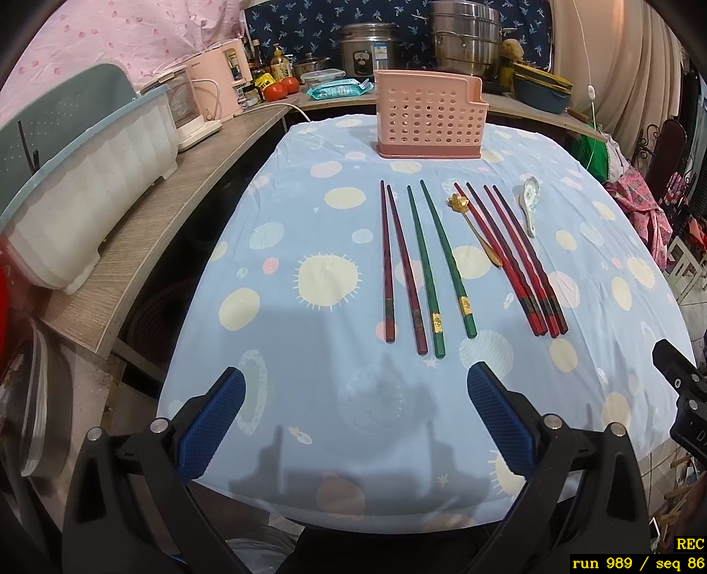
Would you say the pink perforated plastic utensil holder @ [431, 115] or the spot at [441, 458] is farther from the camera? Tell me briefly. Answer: The pink perforated plastic utensil holder @ [431, 115] is farther.
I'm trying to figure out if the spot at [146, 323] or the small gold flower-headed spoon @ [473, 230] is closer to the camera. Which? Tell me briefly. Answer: Should be the small gold flower-headed spoon @ [473, 230].
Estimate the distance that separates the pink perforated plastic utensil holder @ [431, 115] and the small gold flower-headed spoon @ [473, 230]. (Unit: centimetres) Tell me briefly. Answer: It comes to 21.0 cm.
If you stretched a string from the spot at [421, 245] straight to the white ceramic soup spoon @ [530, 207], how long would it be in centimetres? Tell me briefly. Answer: approx 19.2 cm
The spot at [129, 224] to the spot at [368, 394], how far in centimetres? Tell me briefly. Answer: 43.2 cm
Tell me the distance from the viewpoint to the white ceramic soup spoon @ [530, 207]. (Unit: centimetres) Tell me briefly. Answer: It's roughly 31.3 cm from the lens.
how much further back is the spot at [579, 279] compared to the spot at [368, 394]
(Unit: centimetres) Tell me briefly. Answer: Roughly 4.0 cm.
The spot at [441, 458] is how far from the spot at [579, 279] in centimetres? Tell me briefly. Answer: 24.9 cm
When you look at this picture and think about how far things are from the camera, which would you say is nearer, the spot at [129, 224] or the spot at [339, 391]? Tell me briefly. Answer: The spot at [339, 391] is in front.
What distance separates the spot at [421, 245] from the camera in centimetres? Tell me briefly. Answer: Estimated at 28.0 cm.
